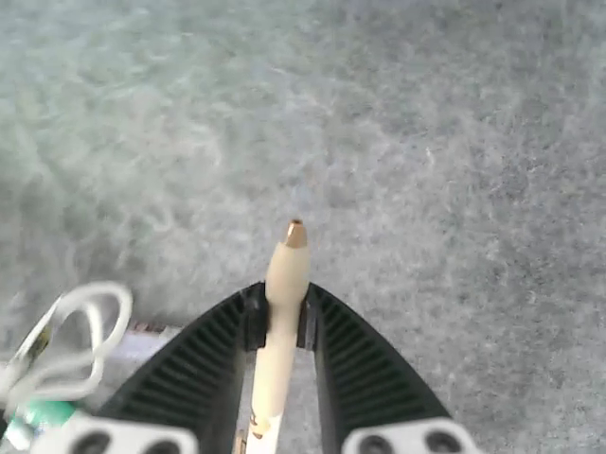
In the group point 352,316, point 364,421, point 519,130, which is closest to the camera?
point 364,421

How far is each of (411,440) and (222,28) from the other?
193 mm

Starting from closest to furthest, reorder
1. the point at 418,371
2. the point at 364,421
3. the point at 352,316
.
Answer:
the point at 364,421 → the point at 352,316 → the point at 418,371

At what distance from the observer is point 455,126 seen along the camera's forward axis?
20.7 cm

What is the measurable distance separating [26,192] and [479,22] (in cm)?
25.0

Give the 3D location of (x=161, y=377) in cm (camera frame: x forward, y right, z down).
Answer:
(9.0, -3.2, 3.1)

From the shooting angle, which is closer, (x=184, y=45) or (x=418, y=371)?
(x=184, y=45)

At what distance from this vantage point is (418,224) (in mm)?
224

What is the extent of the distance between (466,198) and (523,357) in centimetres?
9.9

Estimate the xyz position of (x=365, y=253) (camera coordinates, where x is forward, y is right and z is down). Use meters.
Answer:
(0.231, 0.029, 0.014)

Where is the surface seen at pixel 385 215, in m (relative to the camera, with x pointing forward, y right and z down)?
(0.224, 0.039, -0.007)

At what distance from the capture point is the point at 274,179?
22.3 centimetres

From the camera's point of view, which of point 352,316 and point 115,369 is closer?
point 352,316

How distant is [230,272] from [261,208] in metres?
0.043

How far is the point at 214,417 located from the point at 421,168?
0.166 metres

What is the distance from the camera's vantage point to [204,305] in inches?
9.80

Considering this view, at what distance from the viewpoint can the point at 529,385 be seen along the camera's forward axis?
0.802ft

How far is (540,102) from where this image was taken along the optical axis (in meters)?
0.201

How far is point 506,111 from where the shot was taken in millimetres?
203

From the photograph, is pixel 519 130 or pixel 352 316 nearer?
pixel 352 316

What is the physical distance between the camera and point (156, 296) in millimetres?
250

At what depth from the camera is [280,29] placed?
0.201m

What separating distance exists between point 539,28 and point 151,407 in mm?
212
